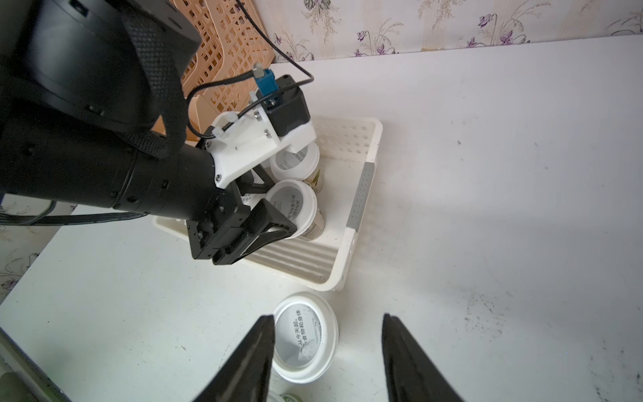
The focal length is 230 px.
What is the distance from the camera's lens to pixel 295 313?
8.92 inches

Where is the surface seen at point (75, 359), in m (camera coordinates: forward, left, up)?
(0.357, 0.393, -0.236)

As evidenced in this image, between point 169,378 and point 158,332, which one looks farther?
point 158,332

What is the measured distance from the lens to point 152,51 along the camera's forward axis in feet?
0.338

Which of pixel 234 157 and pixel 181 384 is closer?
pixel 234 157

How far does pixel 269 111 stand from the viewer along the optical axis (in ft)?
0.576

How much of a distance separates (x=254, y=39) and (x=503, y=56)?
0.509 meters

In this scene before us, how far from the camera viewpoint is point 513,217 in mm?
275

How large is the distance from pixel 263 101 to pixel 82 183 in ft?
0.401

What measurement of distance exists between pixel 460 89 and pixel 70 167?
18.95 inches

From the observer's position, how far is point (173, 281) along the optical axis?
0.370m

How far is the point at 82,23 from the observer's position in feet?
0.305

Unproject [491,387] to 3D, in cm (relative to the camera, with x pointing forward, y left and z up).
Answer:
(21.5, -16.0, -16.8)

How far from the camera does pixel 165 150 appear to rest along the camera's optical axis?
0.148 m

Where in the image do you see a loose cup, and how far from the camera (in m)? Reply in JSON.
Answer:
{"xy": [306, 333], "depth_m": 0.221}

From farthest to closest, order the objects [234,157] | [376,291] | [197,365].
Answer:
[197,365], [376,291], [234,157]

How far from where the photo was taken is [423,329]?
9.82 inches

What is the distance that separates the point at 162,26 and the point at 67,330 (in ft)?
1.790
